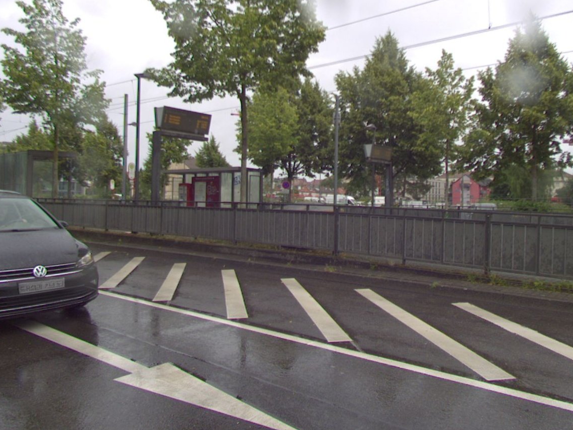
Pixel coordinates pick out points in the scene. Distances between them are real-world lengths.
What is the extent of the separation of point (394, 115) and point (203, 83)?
70.6ft

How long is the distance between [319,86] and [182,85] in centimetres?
3100

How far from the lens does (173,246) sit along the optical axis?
12.6 metres

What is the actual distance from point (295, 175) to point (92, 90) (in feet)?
79.6

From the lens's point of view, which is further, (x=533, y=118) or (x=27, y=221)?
(x=533, y=118)

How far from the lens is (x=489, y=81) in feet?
92.7

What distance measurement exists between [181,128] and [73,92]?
6314 millimetres

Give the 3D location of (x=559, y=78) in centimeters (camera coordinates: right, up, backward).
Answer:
(1514, 734, -2691)

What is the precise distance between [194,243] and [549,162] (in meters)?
25.4

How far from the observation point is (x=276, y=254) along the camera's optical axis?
1019 centimetres

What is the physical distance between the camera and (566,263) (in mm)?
6806

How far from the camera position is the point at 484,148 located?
30686 millimetres

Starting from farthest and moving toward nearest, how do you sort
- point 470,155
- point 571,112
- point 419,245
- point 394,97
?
point 394,97, point 470,155, point 571,112, point 419,245

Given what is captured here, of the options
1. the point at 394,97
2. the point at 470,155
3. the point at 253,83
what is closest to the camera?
the point at 253,83

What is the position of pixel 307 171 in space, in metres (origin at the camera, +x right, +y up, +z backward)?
(1.82, 3.59, -41.77)

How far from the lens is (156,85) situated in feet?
39.3

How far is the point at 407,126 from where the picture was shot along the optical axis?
3195cm

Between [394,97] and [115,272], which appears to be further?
[394,97]

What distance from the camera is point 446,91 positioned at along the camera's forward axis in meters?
19.7

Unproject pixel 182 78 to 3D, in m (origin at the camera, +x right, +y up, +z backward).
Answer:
(-2.64, 3.38, -12.64)

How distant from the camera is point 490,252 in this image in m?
7.51

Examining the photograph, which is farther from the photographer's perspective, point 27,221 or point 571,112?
point 571,112

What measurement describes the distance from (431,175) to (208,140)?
23.5 meters
